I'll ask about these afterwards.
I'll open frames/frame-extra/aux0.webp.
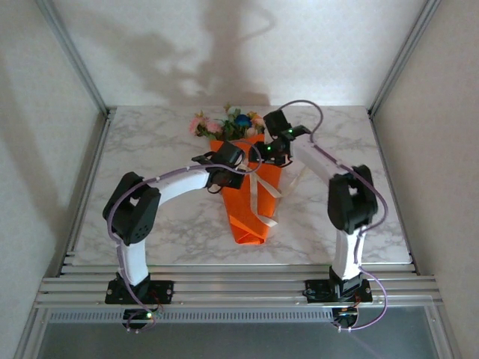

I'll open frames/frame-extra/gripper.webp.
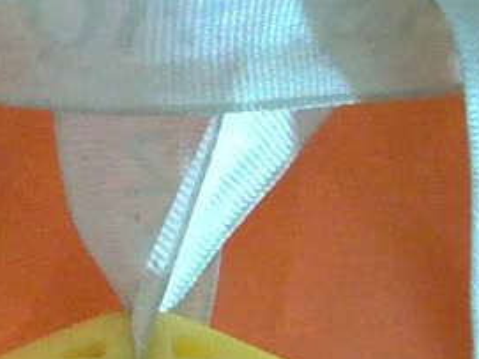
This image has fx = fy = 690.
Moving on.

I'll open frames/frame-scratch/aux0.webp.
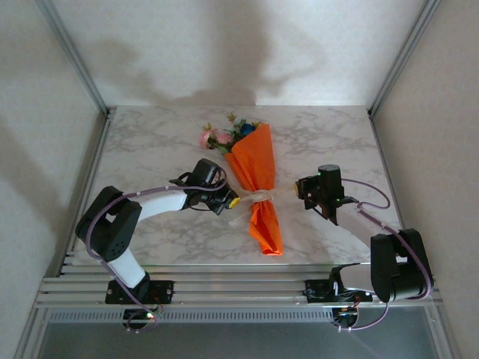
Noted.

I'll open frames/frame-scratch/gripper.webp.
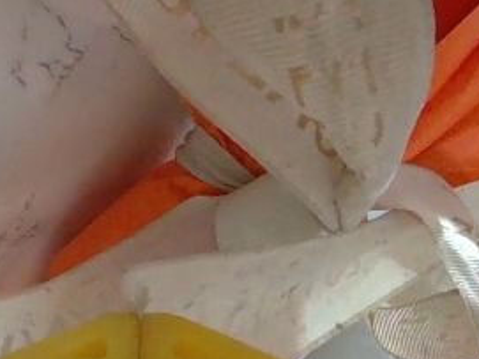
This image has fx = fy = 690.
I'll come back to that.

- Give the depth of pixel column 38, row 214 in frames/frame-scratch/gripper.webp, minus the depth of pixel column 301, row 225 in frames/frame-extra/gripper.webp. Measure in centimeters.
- 4.7 centimeters
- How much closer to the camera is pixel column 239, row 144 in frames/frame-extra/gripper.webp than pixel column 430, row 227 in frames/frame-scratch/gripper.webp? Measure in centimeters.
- 4.1 centimeters
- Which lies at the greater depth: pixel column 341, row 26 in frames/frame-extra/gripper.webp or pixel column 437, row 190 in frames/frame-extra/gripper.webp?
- pixel column 437, row 190 in frames/frame-extra/gripper.webp
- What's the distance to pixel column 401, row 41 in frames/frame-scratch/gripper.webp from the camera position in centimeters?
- 8.6 centimeters
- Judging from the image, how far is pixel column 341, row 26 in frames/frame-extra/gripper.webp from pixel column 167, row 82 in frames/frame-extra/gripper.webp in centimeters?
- 2.4 centimeters
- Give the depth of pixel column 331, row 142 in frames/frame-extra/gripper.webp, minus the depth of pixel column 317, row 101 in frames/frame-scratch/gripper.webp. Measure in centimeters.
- 2.1 centimeters
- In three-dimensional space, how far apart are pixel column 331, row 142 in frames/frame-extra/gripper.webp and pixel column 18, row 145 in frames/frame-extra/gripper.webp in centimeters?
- 4.8 centimeters
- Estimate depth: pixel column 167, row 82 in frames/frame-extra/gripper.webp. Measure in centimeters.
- 9.0 centimeters
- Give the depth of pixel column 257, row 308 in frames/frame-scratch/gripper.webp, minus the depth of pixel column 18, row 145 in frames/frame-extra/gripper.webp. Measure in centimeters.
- 2.3 centimeters
